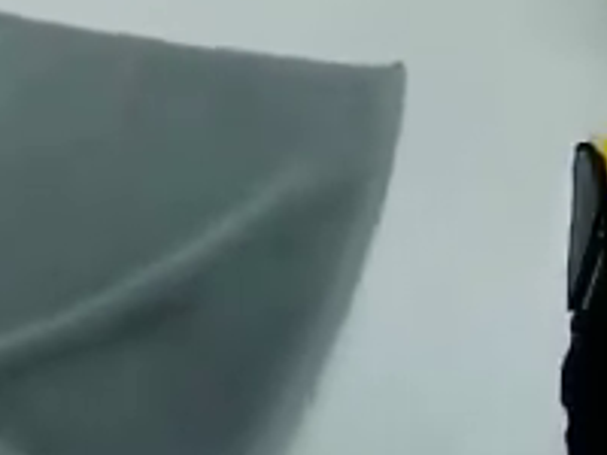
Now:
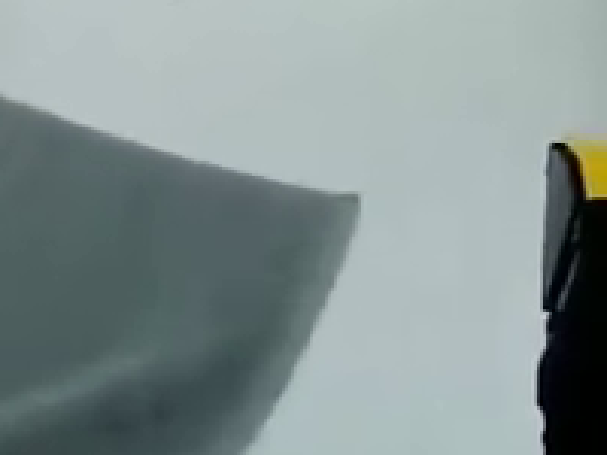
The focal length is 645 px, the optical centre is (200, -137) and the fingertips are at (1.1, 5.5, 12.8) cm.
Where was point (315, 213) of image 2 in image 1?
[370, 84]
